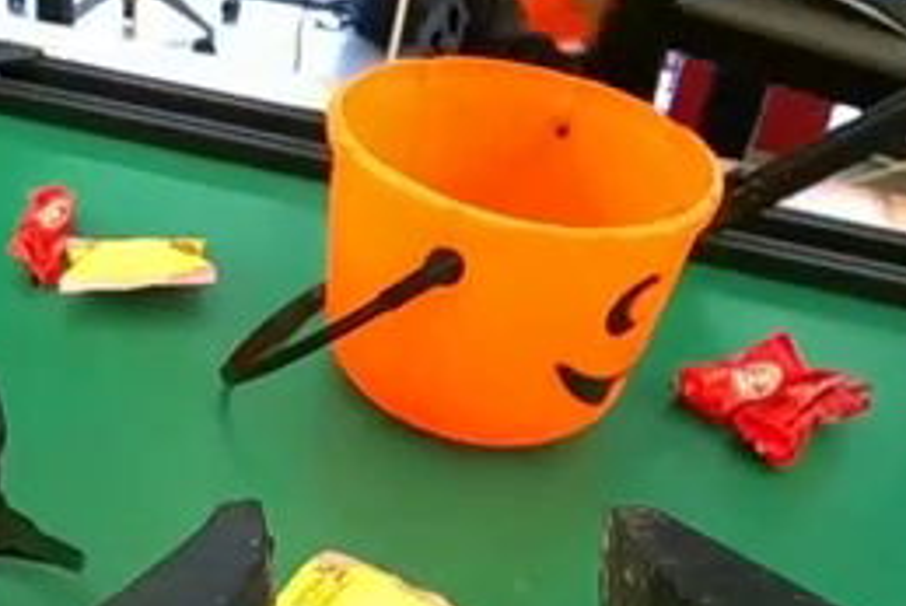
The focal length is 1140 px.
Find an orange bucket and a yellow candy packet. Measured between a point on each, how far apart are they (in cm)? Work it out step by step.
Orange bucket: pixel (519, 324), depth ~ 46.7 cm
Yellow candy packet: pixel (131, 264), depth ~ 59.8 cm
Difference in the image plane ~ 18.3 cm
Depth difference = 59.8 - 46.7 = 13.1 cm
Distance = sqrt(difference in the image plane**2 + depth difference**2) = sqrt(18.3**2 + 13.1**2) = 22.5 cm
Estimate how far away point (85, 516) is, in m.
0.47
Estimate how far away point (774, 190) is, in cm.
66.9
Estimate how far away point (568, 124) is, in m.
0.58
